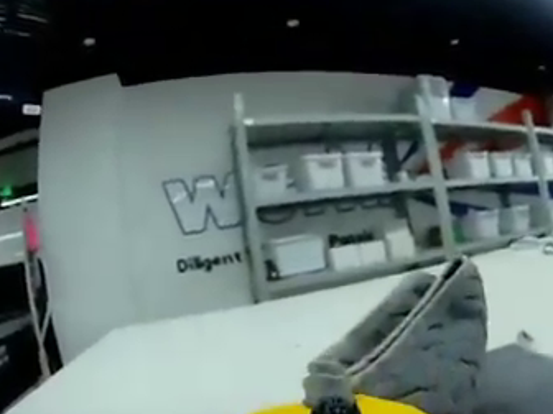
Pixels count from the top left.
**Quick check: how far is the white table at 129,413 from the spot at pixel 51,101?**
2.98 m

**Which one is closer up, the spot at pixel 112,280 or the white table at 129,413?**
The white table at 129,413

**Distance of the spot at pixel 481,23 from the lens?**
2.57 m

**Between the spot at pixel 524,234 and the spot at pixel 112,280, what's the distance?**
3.66 m

